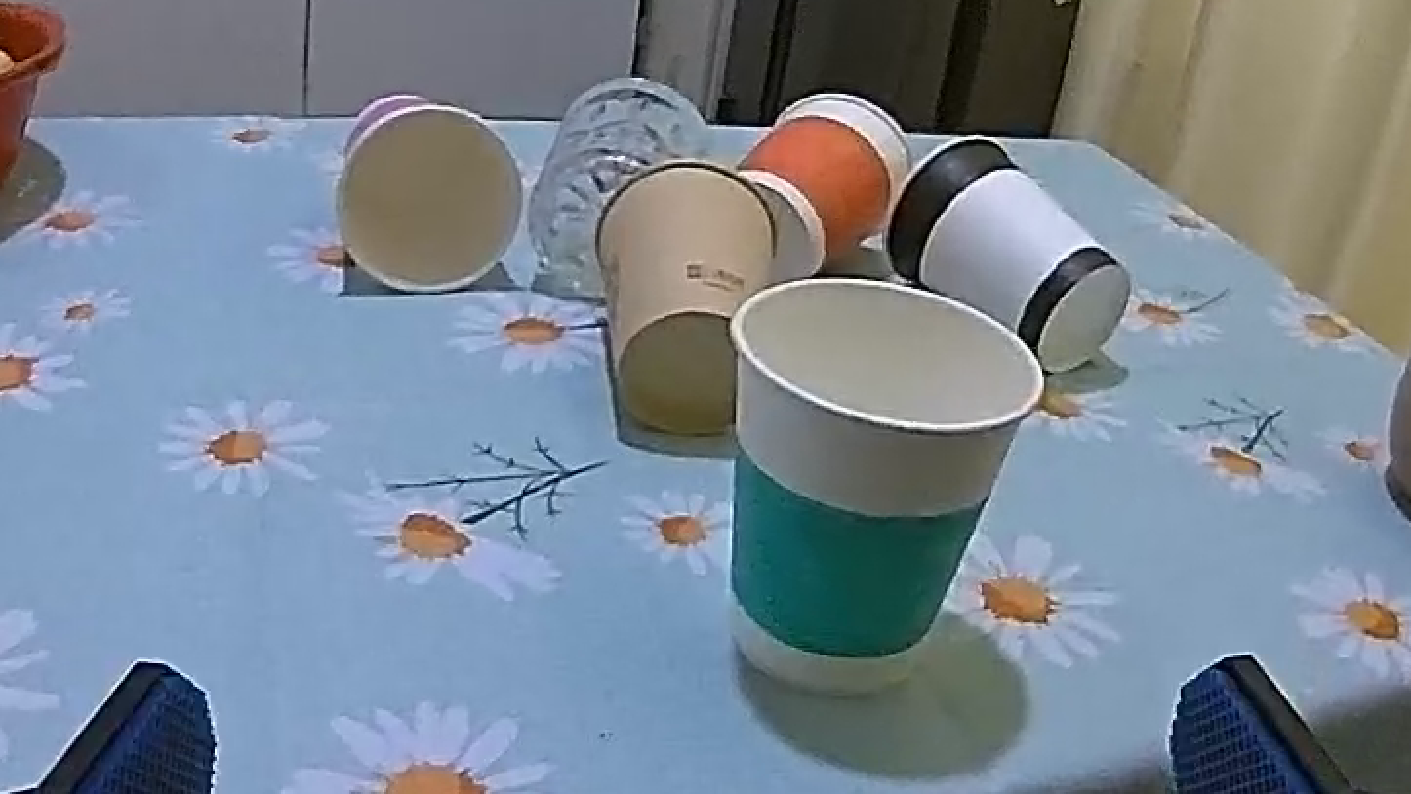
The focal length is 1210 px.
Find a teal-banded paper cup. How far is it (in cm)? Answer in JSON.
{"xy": [818, 545], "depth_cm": 27.9}
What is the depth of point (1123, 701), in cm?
31.4
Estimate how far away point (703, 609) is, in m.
0.330
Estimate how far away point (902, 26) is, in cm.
139.1
